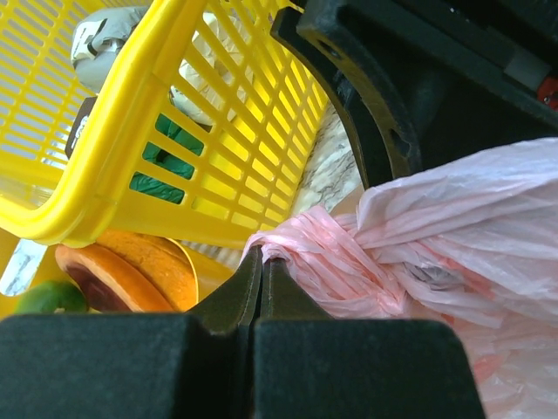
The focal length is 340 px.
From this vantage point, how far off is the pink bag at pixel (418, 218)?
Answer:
11.7 cm
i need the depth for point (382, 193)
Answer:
12.0 cm
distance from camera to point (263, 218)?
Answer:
29.9 cm
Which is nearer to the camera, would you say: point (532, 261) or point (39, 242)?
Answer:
point (532, 261)
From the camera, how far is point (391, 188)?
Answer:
11.7 cm
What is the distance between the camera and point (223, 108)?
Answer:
21.1 cm
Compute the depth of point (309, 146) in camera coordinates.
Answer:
35.5 cm
